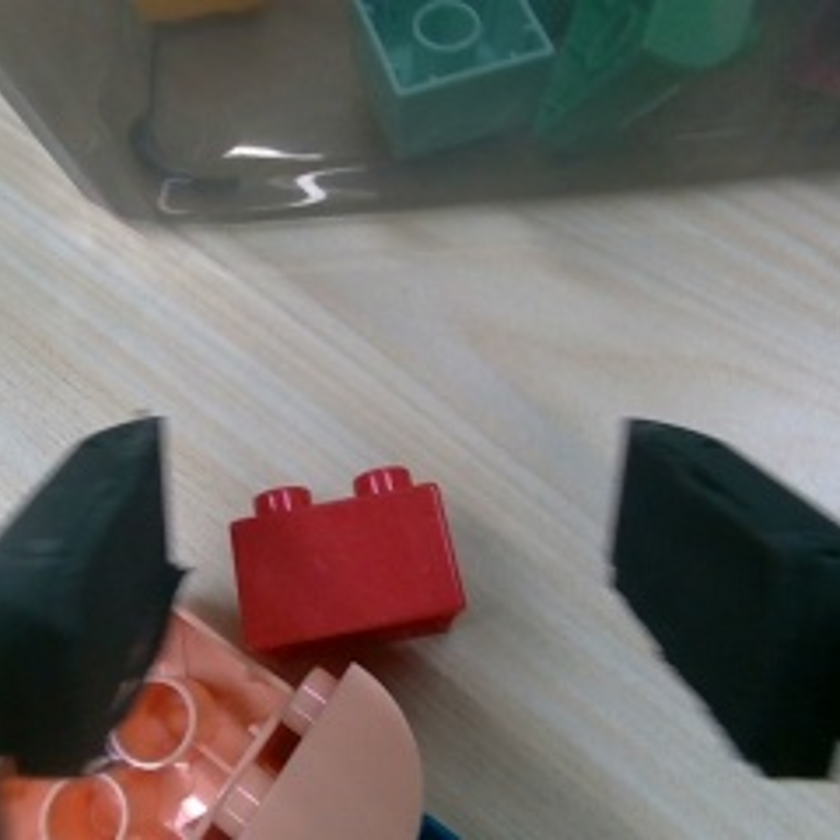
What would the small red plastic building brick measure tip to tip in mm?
31 mm
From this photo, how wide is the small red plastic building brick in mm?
20 mm
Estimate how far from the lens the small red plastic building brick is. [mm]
109 mm
